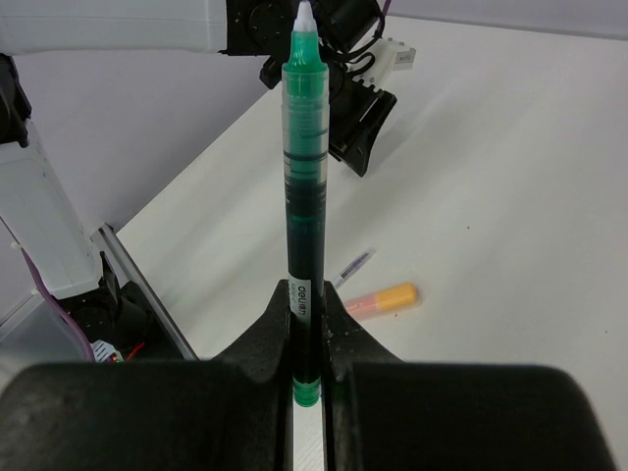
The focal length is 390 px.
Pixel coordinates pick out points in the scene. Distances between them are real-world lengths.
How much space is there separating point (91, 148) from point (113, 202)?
116mm

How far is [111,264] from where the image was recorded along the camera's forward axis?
0.688 m

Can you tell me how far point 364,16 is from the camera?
0.382m

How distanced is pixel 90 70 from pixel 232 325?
1.629ft

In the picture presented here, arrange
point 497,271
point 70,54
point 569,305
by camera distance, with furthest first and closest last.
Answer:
1. point 70,54
2. point 497,271
3. point 569,305

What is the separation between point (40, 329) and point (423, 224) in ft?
2.206

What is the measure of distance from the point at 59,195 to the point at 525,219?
1.630 feet

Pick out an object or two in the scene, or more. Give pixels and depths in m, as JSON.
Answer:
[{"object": "pen", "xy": [302, 187], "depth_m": 0.084}]

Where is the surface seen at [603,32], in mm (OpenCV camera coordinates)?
(413, -289, 539)

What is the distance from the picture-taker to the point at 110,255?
2.314 ft

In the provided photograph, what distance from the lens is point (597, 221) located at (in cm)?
40.0

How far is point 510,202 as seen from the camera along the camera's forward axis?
0.450 meters

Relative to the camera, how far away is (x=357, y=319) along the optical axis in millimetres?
444

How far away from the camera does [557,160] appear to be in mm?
457

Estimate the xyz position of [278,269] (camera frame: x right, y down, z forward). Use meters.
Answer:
(-0.047, 0.046, 0.533)

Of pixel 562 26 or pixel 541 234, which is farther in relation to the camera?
pixel 562 26

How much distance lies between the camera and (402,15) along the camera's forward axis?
0.782 meters

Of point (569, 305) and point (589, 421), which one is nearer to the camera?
point (589, 421)
